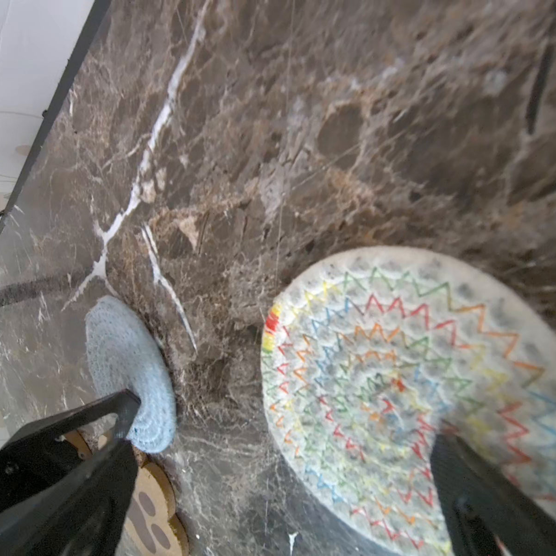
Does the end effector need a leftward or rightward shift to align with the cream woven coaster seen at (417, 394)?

Right.

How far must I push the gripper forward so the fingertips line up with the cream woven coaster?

About 7 mm.

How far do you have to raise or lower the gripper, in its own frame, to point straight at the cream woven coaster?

Up 15 mm.

